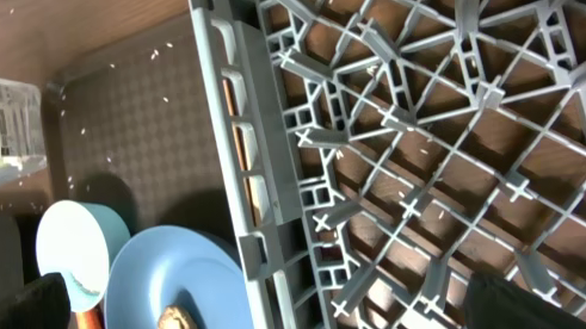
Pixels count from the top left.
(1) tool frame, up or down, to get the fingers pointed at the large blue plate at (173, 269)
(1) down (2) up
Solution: 1
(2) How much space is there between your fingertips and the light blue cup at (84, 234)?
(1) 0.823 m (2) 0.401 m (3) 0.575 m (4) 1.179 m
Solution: 2
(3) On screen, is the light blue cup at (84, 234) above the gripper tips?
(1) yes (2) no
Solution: 1
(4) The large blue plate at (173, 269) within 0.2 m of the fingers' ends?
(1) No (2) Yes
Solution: 1
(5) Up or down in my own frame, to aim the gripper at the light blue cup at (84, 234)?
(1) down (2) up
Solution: 1
